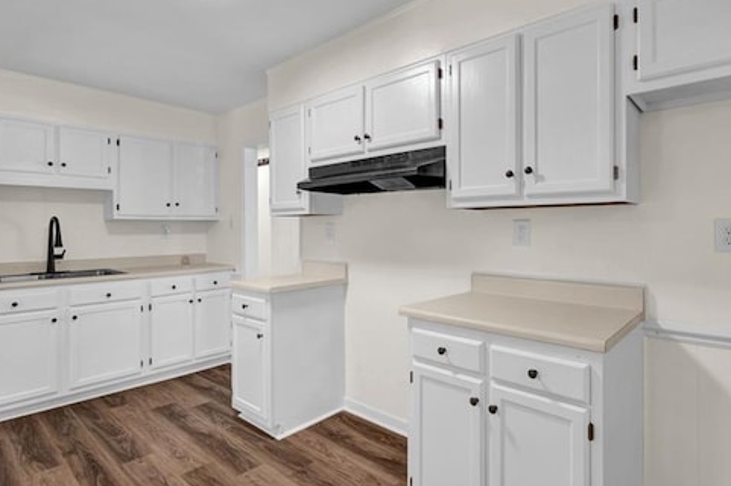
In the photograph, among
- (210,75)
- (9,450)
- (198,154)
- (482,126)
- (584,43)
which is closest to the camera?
(584,43)

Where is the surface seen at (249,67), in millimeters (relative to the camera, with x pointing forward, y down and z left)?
(3301, -1356, 882)

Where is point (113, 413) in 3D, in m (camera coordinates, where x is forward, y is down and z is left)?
(3.15, 1.19, 1.76)

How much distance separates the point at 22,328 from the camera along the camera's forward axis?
10.2 feet

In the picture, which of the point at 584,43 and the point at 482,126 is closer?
the point at 584,43

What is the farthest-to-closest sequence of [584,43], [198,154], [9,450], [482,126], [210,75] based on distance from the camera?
[198,154] → [210,75] → [9,450] → [482,126] → [584,43]

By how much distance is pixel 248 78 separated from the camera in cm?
354

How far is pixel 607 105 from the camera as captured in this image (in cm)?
154

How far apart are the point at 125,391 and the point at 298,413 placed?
5.57ft

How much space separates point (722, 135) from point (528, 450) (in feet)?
4.45

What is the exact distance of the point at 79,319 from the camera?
3.34 metres

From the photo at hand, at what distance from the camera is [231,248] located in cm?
439

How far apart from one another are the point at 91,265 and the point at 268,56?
2478 millimetres

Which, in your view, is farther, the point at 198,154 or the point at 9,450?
the point at 198,154

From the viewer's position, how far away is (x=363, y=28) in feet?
8.57

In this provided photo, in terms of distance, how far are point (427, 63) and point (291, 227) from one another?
1.83m

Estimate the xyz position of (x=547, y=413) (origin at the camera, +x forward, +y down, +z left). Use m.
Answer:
(1.43, 0.57, -0.62)

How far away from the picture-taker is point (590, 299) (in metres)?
1.84

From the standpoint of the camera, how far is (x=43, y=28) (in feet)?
8.92

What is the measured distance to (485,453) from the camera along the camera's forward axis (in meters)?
1.60

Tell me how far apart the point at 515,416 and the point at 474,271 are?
0.89 m

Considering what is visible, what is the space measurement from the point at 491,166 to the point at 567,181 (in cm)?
35
